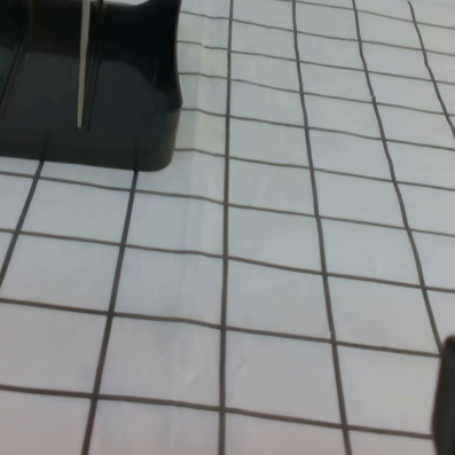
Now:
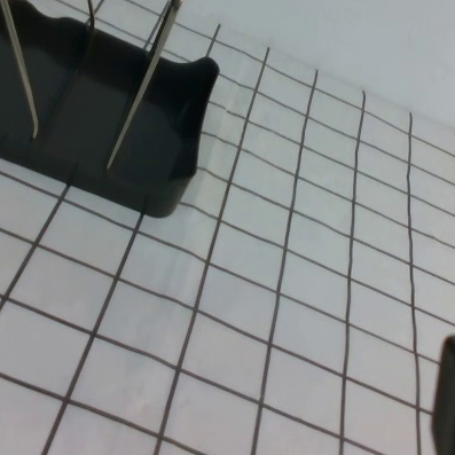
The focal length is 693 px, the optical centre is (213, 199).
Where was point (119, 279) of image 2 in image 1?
[126, 245]
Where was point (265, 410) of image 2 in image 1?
[341, 348]
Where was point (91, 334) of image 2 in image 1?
[107, 314]
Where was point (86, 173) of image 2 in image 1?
[60, 143]
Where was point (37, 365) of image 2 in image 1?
[49, 365]
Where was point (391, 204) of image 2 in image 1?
[417, 95]
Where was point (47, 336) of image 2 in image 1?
[54, 329]
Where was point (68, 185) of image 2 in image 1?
[41, 161]
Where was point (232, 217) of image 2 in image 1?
[240, 150]
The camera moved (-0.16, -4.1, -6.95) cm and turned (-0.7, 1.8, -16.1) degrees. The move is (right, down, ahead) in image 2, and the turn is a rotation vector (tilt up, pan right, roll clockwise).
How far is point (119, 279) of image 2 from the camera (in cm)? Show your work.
Match in image 1: (126, 245)
Lens distortion: small
Without the rotation = (126, 245) rotated by (0.7, -1.8, 16.1) degrees = (96, 208)
Disparity in y = 208 - 279 = -71 px
Pixels from centre = 208 - 199 = 9 px
Depth = (focal length · move down - pixels from centre · move ahead) / disparity = (693 · (-4.1) - 9 · (-6.95)) / (-71) = (-2841.3 - (-62.55)) / (-71) = -2778.75 / (-71) = 39.1 cm
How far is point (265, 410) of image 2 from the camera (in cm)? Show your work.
Match in image 1: (341, 348)
Lens distortion: small
Without the rotation = (341, 348) rotated by (0.7, -1.8, 16.1) degrees = (274, 365)
Disparity in y = 365 - 410 = -45 px
Pixels from centre = 365 - 199 = 166 px
Depth = (focal length · move down - pixels from centre · move ahead) / disparity = (693 · (-4.1) - 166 · (-6.95)) / (-45) = (-2841.3 - (-1153.7)) / (-45) = -1687.6 / (-45) = 37.5 cm
